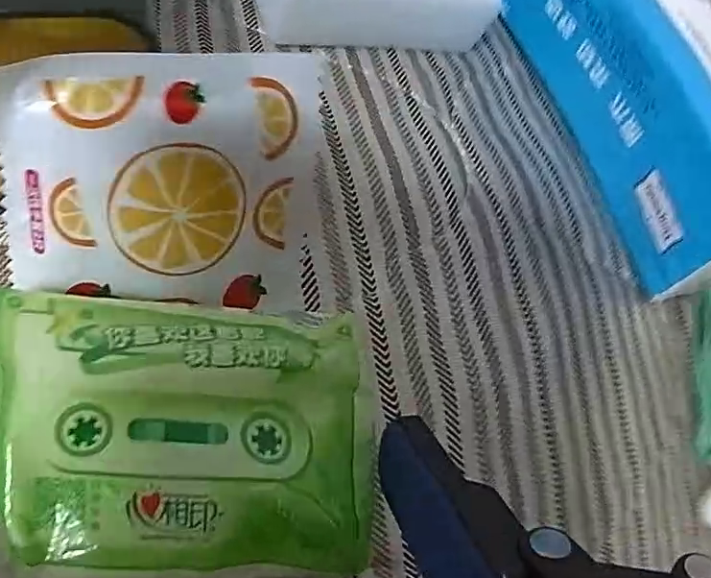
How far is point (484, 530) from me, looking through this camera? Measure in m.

About 0.083 m

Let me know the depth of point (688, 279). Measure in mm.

About 168 mm

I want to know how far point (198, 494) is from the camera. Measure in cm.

About 9.1 cm

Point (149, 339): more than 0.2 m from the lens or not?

No

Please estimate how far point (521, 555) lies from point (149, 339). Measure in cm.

About 7.0 cm

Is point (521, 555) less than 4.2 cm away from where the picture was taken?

No

